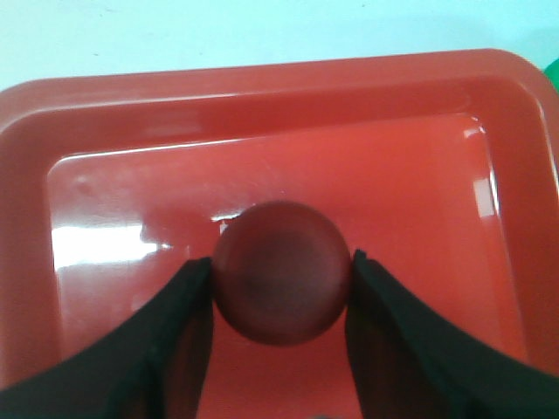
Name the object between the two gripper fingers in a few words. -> a round, dark red object
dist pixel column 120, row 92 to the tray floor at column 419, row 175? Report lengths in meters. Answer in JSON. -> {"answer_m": 0.15}
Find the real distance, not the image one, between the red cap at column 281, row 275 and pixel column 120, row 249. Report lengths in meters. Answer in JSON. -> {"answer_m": 0.11}
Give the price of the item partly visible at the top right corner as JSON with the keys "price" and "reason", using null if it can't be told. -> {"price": null, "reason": "The photo doesn't show what it costs."}
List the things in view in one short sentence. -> A red tray on a pale surface, a round dark red object, two black gripper fingers, and part of something green are in view.
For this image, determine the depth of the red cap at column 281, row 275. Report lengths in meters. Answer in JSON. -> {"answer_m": 0.11}
